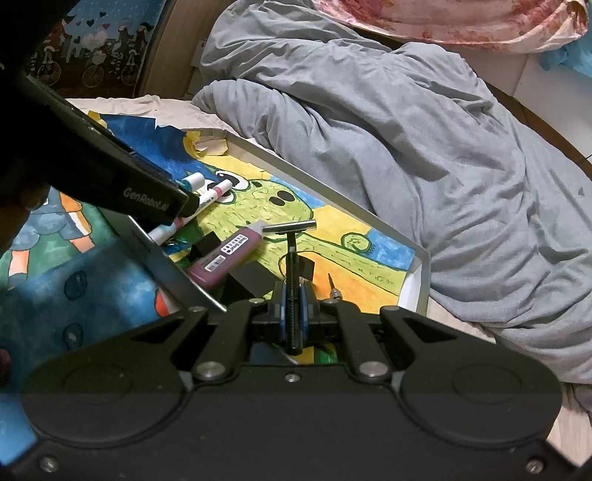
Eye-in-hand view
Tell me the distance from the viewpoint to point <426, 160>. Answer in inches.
approximately 13.4 inches
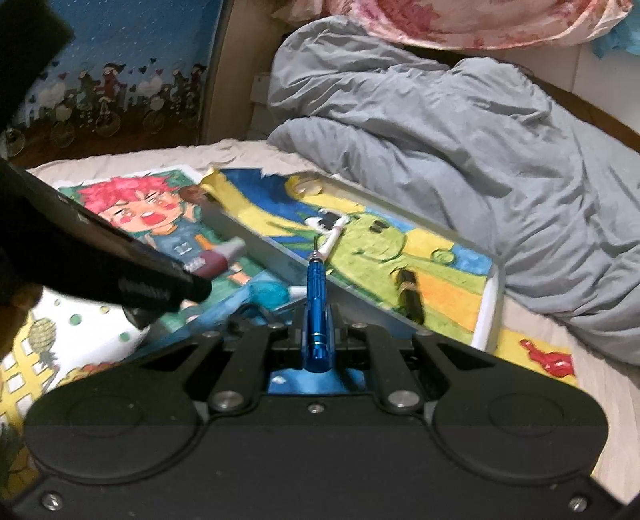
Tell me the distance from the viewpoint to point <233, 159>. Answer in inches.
approximately 23.4 inches
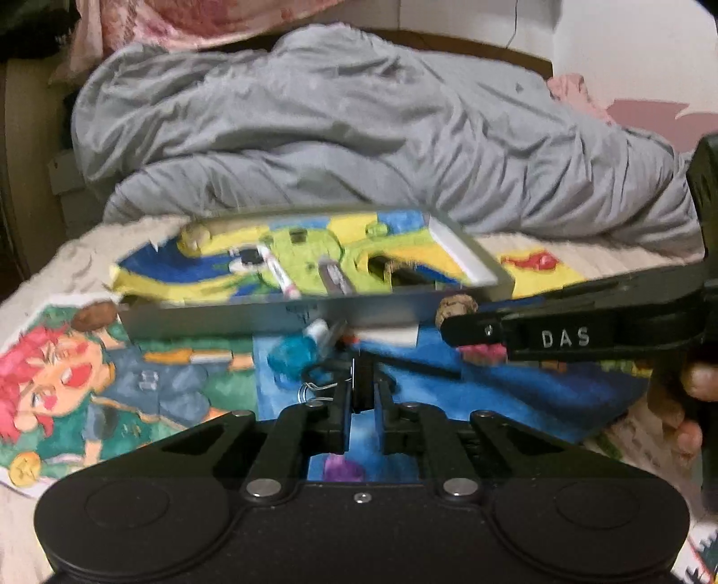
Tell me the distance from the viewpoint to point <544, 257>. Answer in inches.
approximately 15.2 inches
